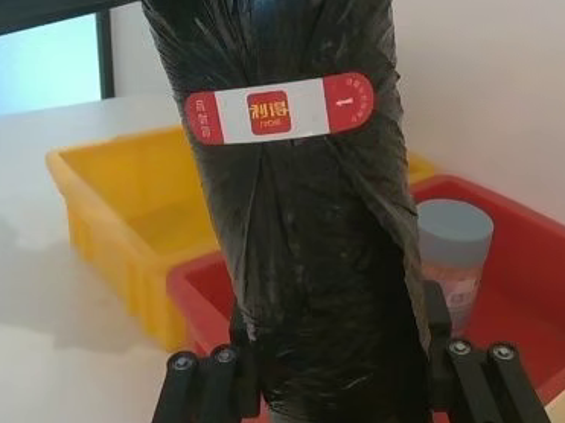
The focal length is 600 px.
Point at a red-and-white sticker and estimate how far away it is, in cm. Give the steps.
Pixel: (331, 104)
Endpoints: (189, 123), (374, 99)
Apparent size = sqrt((374 - 189)**2 + (123 - 99)**2) = 187 px
Real size ~ 3.7 cm
Distance from the camera = focal length * real size / apparent size = 600 * 3.7 / 187 = 11.9 cm
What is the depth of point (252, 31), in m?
0.108
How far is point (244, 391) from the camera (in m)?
0.144
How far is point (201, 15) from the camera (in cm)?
10.9
